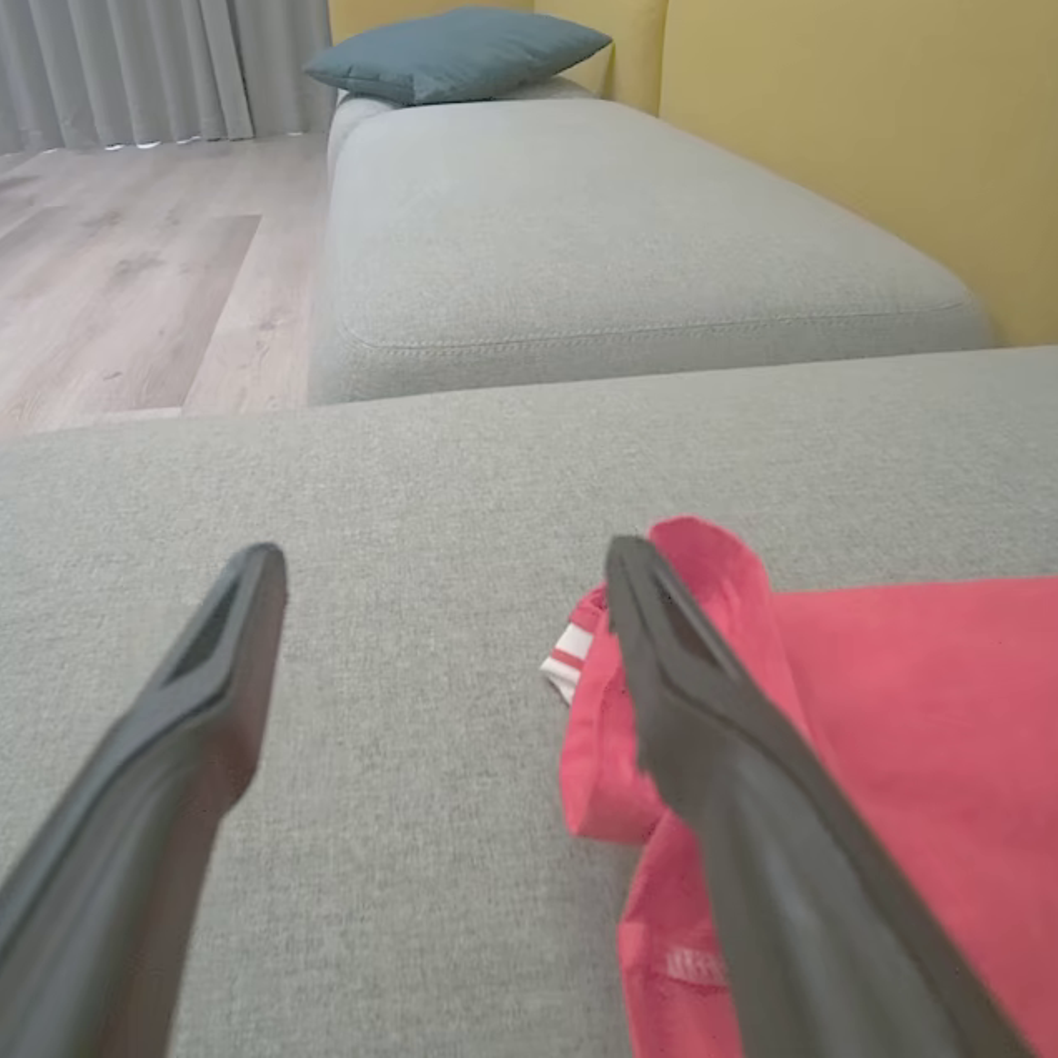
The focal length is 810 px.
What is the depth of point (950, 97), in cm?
72.5
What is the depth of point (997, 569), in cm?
28.2
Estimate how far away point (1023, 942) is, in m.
0.148
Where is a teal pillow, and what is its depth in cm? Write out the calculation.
Pixel: (468, 54)
Edges: (324, 83), (590, 29)
Size in pixels = sqrt((590 - 324)^2 + (83 - 29)^2) = 271 px
True size: about 56.1 cm
Distance = focal length * true size / size in pixels = 810 * 56.1 / 271 = 167.7 cm
